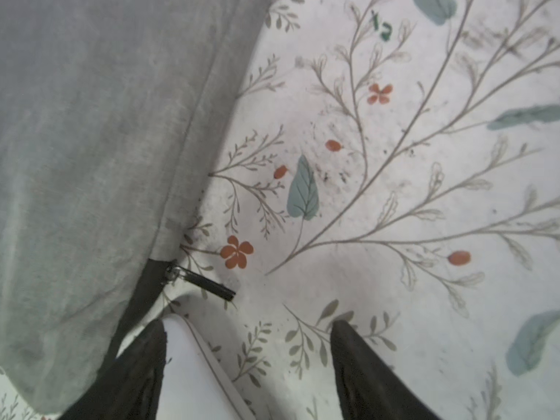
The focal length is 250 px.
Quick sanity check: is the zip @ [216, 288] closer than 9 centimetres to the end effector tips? Yes
